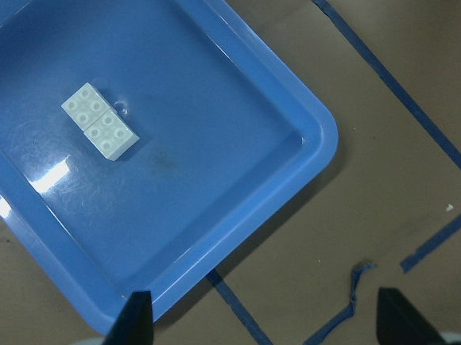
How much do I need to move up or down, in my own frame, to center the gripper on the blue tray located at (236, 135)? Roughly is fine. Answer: up by 7 cm
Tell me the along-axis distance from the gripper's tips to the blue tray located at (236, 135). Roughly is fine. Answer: approximately 19 cm
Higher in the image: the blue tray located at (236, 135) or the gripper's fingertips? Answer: the blue tray located at (236, 135)
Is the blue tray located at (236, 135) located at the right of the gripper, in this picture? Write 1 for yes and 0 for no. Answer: 0
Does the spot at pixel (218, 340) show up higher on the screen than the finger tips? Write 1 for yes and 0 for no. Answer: 0
